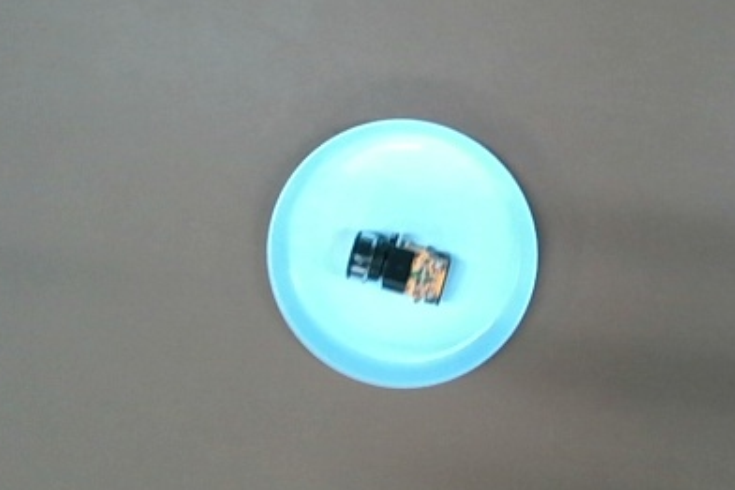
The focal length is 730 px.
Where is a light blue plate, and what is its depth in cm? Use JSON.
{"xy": [417, 179], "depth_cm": 50.3}
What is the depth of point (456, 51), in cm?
49.1
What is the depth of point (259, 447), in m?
0.549
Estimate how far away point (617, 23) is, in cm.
48.4
